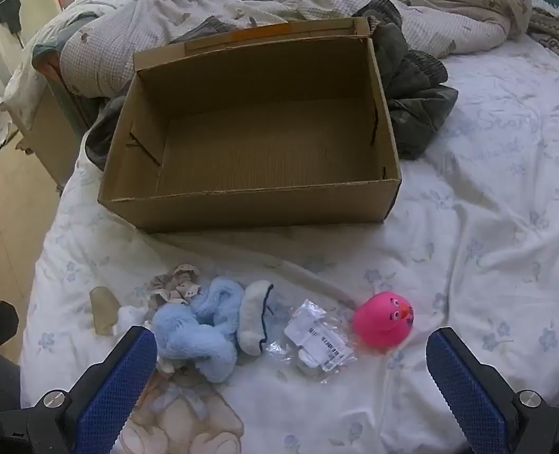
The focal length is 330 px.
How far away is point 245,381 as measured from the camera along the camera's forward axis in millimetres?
246

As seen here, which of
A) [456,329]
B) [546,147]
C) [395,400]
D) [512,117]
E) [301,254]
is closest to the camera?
[395,400]

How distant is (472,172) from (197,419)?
15.44 inches

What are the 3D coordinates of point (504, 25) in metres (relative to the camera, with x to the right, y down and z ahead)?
(0.611, -0.568, 0.606)

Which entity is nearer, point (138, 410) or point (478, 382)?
point (478, 382)

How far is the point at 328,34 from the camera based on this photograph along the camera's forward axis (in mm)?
453

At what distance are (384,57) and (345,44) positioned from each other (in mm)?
84

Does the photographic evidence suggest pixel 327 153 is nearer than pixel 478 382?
No

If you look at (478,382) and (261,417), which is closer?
(478,382)

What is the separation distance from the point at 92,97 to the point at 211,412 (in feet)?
2.247

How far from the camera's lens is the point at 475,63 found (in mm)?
556

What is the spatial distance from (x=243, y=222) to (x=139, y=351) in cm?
24.1

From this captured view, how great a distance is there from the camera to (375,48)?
1.195ft

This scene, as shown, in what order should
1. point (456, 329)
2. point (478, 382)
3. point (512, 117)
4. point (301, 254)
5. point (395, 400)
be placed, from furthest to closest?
1. point (512, 117)
2. point (301, 254)
3. point (456, 329)
4. point (395, 400)
5. point (478, 382)

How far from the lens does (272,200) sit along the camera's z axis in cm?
28.0

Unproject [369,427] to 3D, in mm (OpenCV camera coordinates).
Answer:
(67, 153, 207)

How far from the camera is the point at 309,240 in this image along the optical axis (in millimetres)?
328

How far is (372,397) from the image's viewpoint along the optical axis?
22.1 cm

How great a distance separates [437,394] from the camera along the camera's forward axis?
8.15 inches

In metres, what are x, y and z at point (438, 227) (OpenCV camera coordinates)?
(0.169, 0.000, 0.316)

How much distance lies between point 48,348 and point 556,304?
537 mm

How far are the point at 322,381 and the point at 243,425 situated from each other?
73 mm

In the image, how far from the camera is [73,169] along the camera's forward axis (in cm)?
99.2
